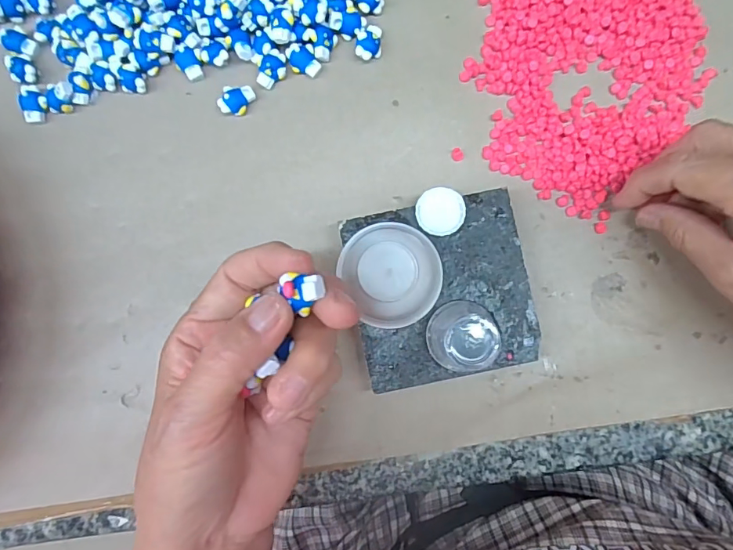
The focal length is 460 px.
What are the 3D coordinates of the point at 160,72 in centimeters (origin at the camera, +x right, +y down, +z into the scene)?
(-12.7, -12.6, 29.0)

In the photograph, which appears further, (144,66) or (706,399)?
(144,66)

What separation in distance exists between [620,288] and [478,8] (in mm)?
191

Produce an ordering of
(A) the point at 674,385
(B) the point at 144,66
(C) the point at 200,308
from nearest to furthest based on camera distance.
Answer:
(C) the point at 200,308, (A) the point at 674,385, (B) the point at 144,66

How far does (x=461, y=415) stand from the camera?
10.41 inches

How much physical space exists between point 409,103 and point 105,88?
0.614 ft

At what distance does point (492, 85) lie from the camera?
271 millimetres

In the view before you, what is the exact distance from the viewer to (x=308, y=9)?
0.868 feet

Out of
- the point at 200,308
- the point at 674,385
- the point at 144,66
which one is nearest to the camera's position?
the point at 200,308

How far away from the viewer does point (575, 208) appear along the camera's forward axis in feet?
0.87

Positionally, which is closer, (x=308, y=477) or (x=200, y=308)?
(x=200, y=308)

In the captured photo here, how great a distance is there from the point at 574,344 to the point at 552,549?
10.8 cm

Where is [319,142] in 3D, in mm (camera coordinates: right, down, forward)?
(-28, -81, 279)

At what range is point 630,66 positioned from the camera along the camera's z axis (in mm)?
265

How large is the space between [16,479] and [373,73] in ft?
1.07

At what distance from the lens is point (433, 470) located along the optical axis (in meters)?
0.27

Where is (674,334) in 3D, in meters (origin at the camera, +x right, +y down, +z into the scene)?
(0.180, 0.034, 0.256)

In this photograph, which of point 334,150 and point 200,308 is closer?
point 200,308

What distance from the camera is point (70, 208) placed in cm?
29.3

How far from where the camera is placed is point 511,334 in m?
0.25

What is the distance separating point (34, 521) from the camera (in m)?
0.28

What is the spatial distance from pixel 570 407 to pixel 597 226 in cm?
10.8

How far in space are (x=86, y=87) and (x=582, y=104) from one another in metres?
0.30
